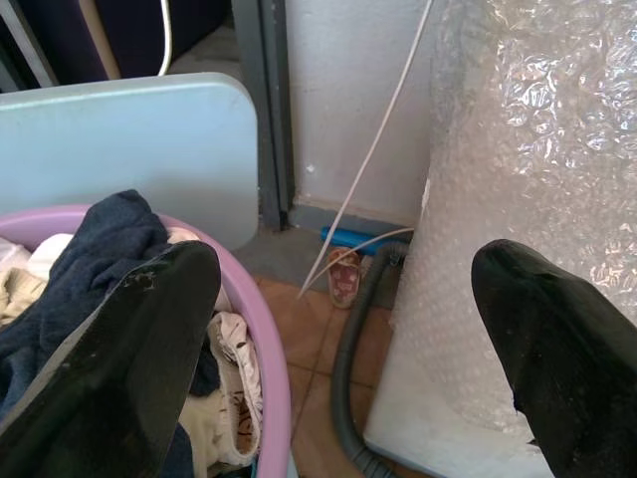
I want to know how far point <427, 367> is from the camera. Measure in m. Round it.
approx. 0.33 m
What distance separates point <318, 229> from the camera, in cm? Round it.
approx. 106 cm
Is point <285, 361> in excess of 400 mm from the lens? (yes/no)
no
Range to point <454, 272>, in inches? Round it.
approx. 10 in
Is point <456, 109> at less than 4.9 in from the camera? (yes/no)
no
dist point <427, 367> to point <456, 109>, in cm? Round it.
approx. 22 cm
